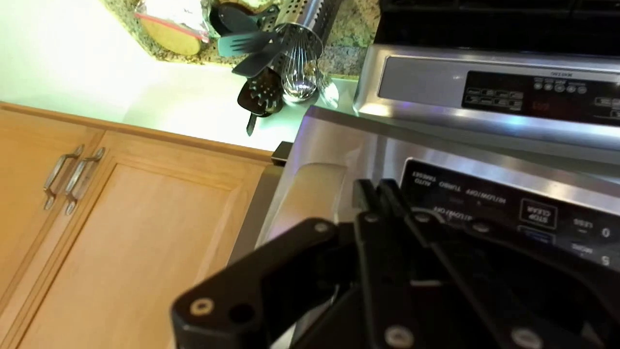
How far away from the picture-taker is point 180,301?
0.283 feet

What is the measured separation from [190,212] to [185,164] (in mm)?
88

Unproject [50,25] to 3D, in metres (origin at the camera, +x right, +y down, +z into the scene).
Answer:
(-0.754, -0.433, 1.024)

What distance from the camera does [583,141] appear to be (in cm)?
60.6

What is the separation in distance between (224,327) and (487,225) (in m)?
0.09

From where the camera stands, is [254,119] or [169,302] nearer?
[169,302]

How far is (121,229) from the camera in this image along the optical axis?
1.896 ft

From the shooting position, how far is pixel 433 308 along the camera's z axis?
0.09 metres

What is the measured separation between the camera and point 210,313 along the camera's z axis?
83 mm

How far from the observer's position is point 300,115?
960mm

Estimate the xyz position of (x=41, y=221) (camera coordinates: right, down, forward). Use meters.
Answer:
(-0.476, 0.081, 0.626)

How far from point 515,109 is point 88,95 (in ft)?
3.93

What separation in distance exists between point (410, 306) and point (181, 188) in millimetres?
556

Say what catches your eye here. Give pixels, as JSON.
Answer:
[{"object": "handle", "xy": [312, 194]}]

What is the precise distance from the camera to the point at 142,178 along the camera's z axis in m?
0.61

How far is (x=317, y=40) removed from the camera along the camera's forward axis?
0.81 meters

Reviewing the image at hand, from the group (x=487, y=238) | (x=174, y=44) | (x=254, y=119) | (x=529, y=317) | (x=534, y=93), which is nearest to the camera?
(x=529, y=317)
